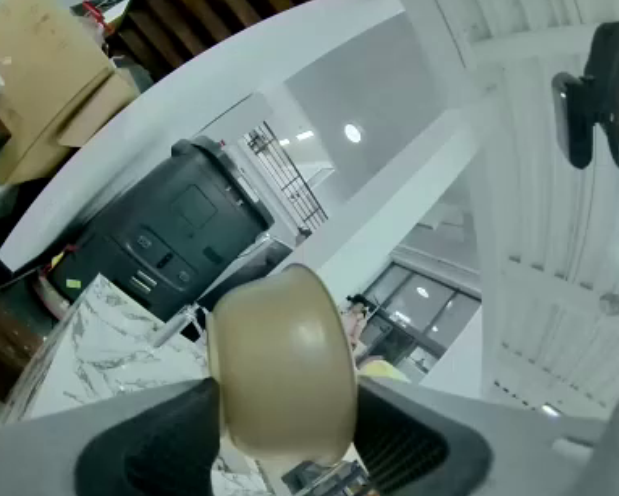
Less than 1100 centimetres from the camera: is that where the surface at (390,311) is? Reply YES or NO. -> YES
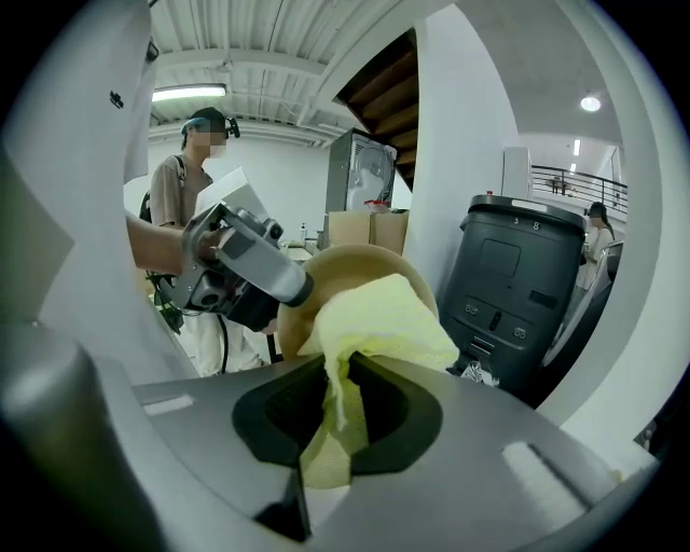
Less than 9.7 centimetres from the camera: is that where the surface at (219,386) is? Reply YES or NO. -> YES
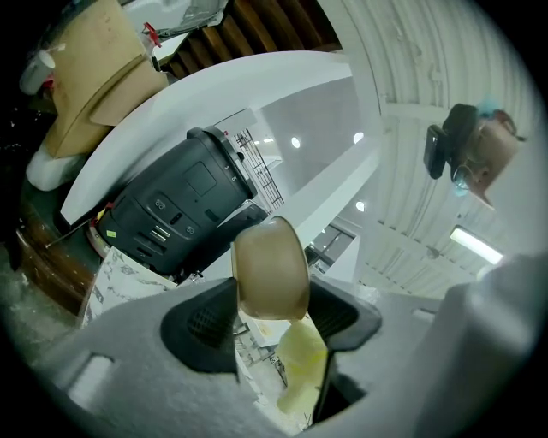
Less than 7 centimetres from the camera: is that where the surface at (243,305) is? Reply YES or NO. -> NO
